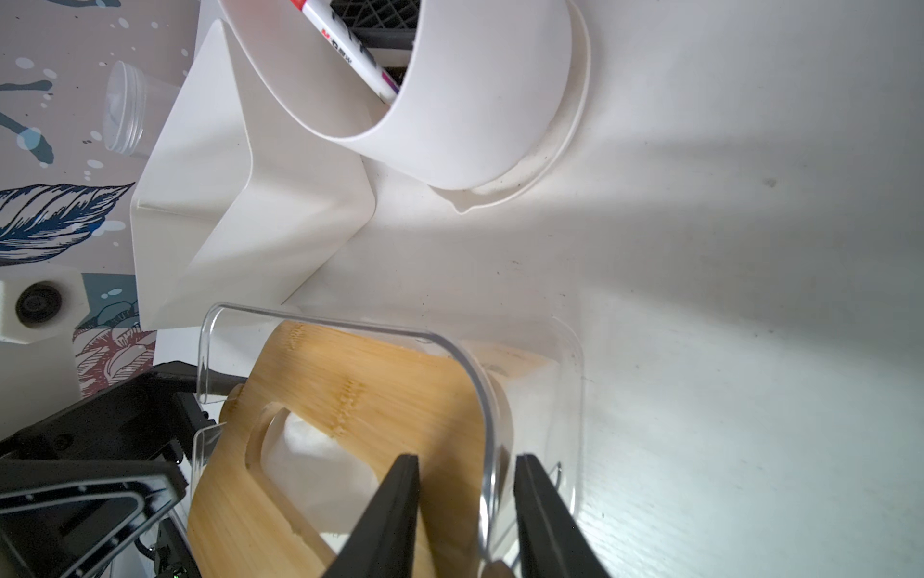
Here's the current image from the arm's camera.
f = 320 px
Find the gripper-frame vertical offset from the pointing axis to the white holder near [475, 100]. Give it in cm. The TCP, moving up or down in gripper coordinates to center on the white holder near [475, 100], needs to go 9.1 cm up.
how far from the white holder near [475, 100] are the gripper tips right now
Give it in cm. The fingertips are 11.3 cm from the white holder near [475, 100].
